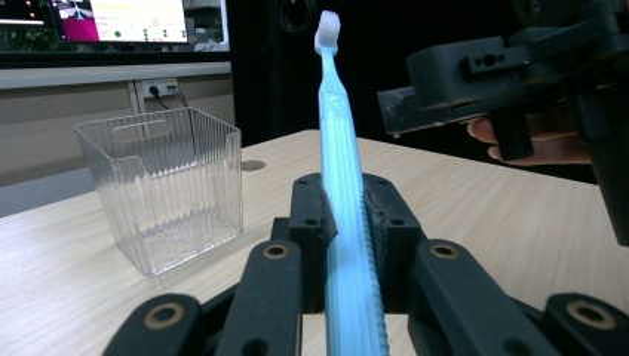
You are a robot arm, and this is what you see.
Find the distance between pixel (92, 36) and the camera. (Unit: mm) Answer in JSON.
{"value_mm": 1514}
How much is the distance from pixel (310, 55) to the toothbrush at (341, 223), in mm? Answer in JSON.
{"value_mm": 1405}
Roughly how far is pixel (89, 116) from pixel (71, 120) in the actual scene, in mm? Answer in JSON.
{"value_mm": 67}
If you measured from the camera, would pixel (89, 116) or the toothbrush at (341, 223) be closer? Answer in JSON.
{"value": "toothbrush at (341, 223)"}
